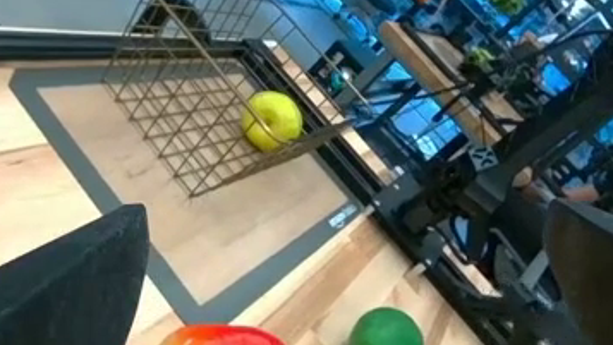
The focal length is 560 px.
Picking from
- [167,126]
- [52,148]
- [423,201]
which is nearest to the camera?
[52,148]

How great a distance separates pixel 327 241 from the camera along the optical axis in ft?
2.260

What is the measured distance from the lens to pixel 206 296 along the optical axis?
486mm

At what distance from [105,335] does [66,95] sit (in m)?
0.484

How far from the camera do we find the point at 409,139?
10.880 feet

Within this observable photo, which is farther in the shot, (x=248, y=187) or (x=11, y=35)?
(x=248, y=187)

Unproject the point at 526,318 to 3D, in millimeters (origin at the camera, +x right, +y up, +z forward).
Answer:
(215, -142, 560)

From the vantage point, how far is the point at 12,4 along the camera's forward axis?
1.940 m

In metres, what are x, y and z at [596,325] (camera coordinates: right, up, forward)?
(0.048, -0.025, 0.094)

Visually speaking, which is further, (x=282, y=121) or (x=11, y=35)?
(x=282, y=121)

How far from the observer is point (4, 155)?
42.6cm

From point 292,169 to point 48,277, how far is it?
2.231ft

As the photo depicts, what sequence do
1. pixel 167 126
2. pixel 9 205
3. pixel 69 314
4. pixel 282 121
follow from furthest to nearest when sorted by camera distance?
pixel 282 121 > pixel 167 126 > pixel 9 205 > pixel 69 314

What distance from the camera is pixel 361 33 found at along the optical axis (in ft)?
14.274

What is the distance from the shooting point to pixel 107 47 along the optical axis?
1.983 feet

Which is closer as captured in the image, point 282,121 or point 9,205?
point 9,205

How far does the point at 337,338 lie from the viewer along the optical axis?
1.896 feet

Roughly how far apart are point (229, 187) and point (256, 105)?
0.121 meters

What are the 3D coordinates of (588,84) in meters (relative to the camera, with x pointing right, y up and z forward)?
(0.343, 0.107, 0.675)

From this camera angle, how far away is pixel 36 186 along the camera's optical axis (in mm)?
431

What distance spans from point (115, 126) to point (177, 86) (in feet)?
0.487

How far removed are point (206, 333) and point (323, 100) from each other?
63.9 centimetres

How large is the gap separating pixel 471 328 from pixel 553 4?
3656 millimetres
